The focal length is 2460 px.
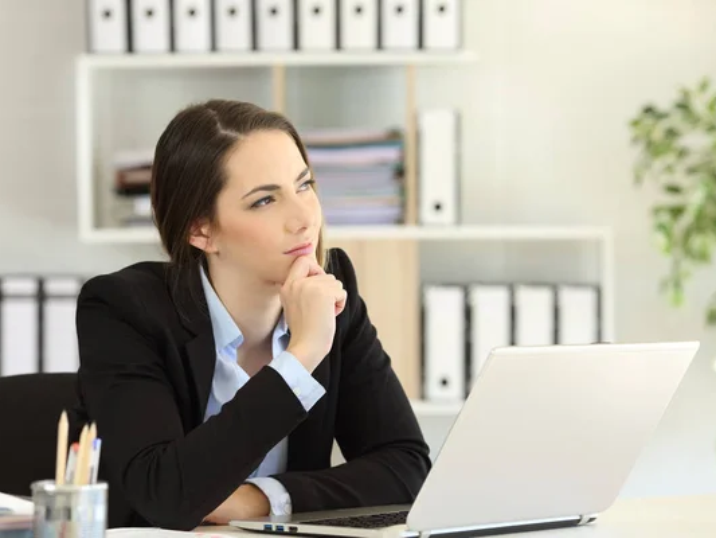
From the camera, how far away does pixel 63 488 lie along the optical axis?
2.03 m

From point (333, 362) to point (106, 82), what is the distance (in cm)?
295

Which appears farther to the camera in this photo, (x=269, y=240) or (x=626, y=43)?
(x=626, y=43)

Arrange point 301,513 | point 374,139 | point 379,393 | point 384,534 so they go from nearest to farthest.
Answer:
1. point 384,534
2. point 301,513
3. point 379,393
4. point 374,139

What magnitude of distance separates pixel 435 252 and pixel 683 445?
2.70ft

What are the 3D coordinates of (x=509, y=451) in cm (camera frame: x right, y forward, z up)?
(16, 255, -19)

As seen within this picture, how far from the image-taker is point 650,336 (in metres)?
6.43

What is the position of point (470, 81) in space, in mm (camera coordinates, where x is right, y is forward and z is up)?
(293, 6397, 487)

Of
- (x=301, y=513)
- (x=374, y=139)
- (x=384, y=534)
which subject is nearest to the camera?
(x=384, y=534)

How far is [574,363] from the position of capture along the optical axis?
2501 millimetres

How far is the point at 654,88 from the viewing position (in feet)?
21.1

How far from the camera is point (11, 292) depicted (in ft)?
19.3

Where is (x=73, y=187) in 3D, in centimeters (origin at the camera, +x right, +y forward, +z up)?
(-73, 632, 21)

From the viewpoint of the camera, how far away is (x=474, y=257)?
640cm

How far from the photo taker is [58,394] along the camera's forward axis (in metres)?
3.50

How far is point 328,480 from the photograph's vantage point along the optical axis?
311 centimetres

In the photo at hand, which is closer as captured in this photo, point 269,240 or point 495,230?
point 269,240

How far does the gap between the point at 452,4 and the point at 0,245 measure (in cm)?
138

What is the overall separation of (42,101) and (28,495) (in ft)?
9.63

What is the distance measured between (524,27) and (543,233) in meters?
0.76

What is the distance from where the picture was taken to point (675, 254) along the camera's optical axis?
20.3 ft

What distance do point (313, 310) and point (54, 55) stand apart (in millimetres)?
3307

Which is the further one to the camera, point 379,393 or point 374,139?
point 374,139
